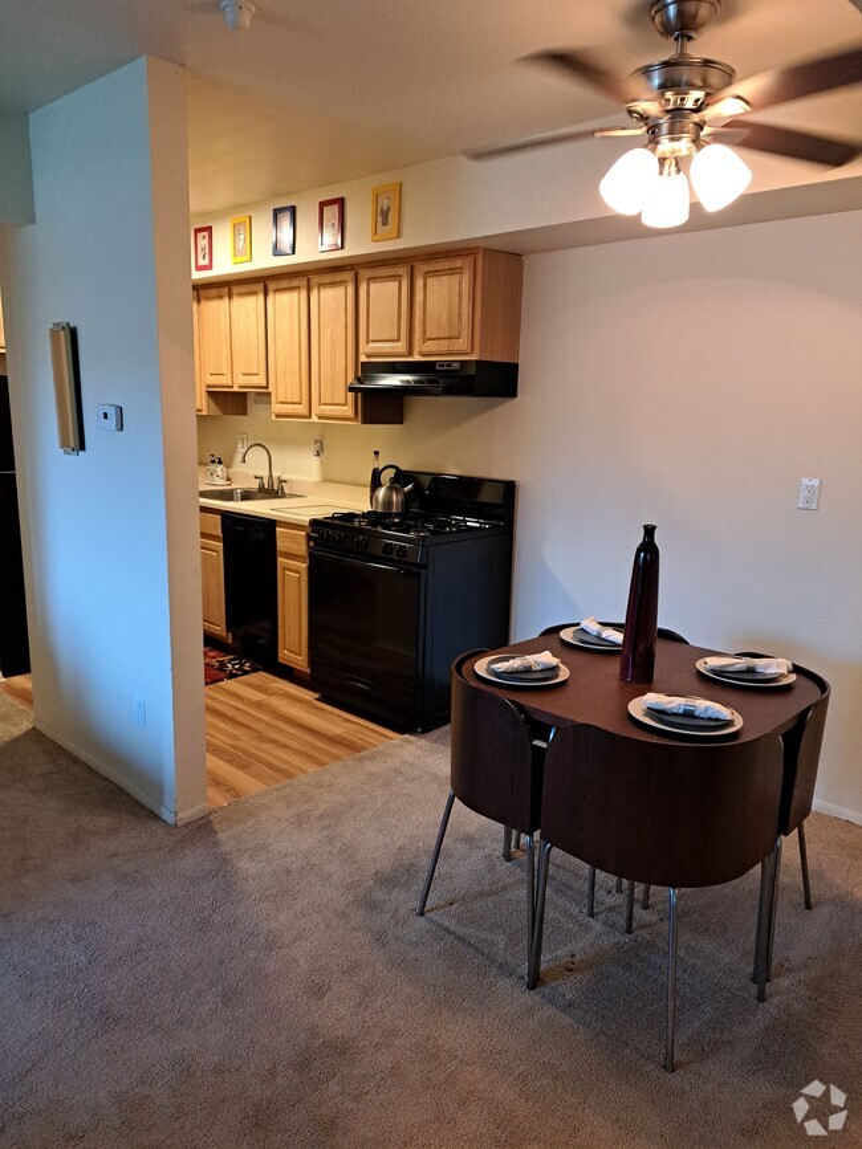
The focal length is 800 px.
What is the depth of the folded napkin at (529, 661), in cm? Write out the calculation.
Edges: (491, 670), (559, 660)
Physical size ≈ 19.1 cm
Apparent size = √((559 - 491)² + (670 - 660)²) = 69 px
Distance = focal length × physical size / apparent size = 800 × 19.1 / 69 = 221.4 cm
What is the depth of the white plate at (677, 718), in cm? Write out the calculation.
Edges: (627, 711), (743, 722)
Physical size ≈ 27.6 cm
Apparent size = √((743 - 627)² + (722 - 711)²) = 117 px
Distance = focal length × physical size / apparent size = 800 × 27.6 / 117 = 188.7 cm
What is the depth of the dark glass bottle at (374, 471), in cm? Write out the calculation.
Edges: (377, 449), (371, 500)
Physical size ≈ 28.3 cm
Apparent size = √((377 - 371)² + (500 - 449)²) = 51 px
Distance = focal length × physical size / apparent size = 800 × 28.3 / 51 = 443.9 cm
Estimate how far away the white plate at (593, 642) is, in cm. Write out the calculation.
Edges: (562, 629), (617, 653)
Physical size ≈ 19.5 cm
Apparent size = √((617 - 562)² + (653 - 629)²) = 60 px
Distance = focal length × physical size / apparent size = 800 × 19.5 / 60 = 260.0 cm
